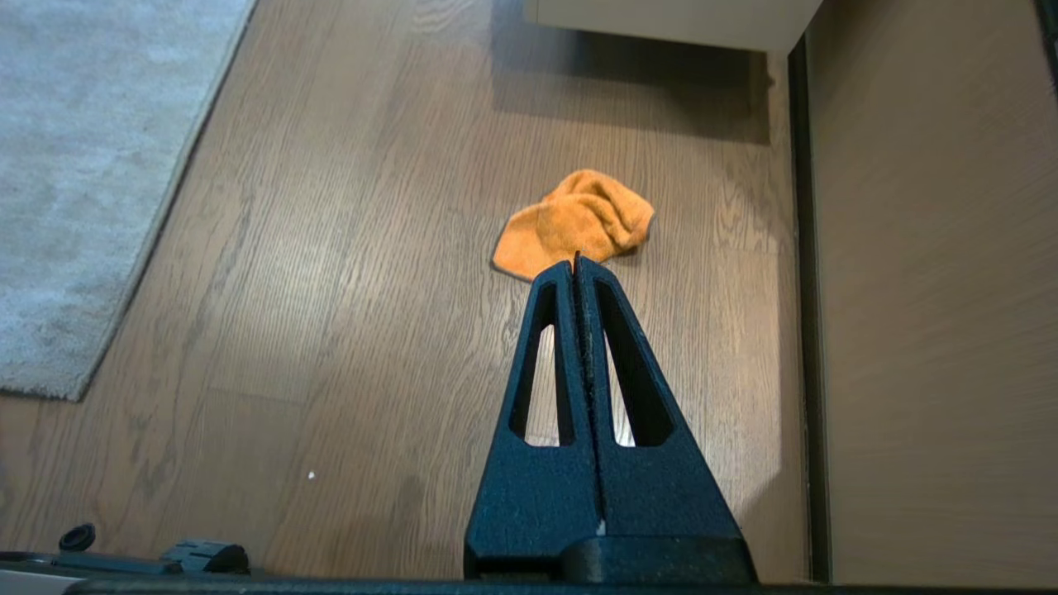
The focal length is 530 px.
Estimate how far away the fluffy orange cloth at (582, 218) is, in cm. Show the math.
Real size ≈ 21.9 cm
Opposite edges: (493, 259), (637, 194)
Size in the image = √((637 − 493)² + (259 − 194)²) = 158 px
Depth = focal length × real size ÷ size in the image = 530 × 21.9 ÷ 158 = 73.5 cm
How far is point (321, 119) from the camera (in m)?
0.81
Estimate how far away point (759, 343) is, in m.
0.71
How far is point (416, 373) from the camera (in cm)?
68.0
